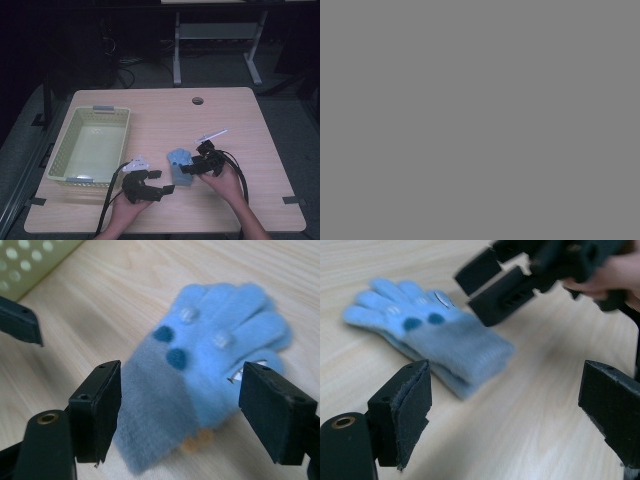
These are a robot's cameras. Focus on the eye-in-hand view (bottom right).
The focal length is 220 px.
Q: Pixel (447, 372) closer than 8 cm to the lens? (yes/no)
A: No
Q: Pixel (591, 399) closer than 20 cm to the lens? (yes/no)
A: Yes
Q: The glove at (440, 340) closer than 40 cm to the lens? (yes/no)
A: Yes
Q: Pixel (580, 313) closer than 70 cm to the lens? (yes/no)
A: Yes
